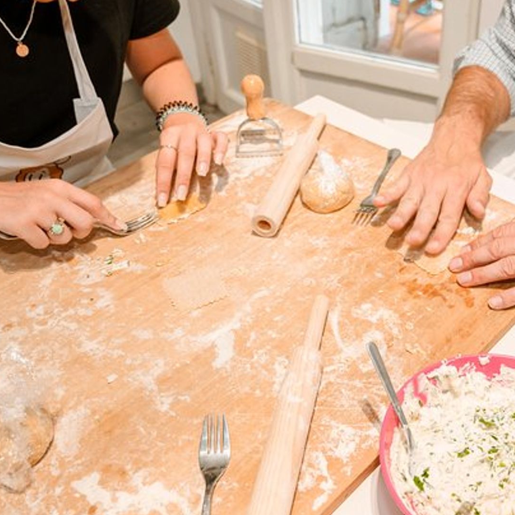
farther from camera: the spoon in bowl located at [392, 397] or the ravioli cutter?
The ravioli cutter.
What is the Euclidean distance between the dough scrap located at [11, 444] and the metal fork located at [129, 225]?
318 mm.
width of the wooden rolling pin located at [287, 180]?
33 mm.
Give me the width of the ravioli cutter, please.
57 mm.
